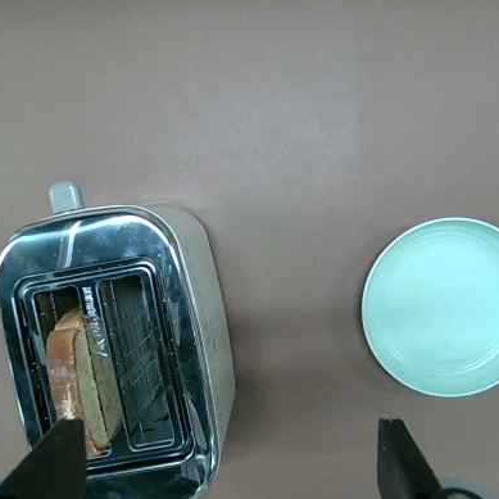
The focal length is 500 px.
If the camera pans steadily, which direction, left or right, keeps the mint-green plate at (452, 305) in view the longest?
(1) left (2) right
(2) right

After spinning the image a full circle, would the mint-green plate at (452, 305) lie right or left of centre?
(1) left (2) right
(2) right

